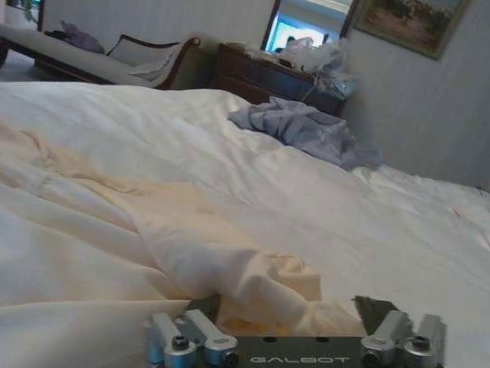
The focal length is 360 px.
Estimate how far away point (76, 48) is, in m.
3.235
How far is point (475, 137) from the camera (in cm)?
327.9
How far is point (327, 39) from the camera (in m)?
3.260
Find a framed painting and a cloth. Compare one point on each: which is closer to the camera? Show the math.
Framed painting: at (417, 25), depth ≈ 310.5 cm
Cloth: at (297, 124), depth ≈ 110.4 cm
Comparison: 110.4 < 310.5
Answer: cloth
